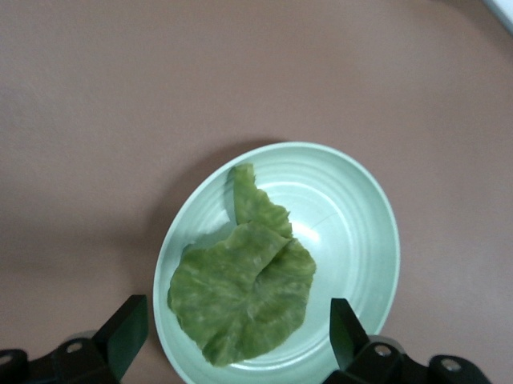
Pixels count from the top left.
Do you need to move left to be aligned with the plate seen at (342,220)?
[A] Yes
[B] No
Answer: [B]
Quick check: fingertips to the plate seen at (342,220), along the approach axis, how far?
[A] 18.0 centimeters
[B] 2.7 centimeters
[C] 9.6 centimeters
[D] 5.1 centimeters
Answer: [C]
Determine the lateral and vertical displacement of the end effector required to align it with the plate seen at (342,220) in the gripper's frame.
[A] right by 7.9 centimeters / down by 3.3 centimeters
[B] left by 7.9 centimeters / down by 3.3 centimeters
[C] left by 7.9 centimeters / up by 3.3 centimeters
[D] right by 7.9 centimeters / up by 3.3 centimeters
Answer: [D]
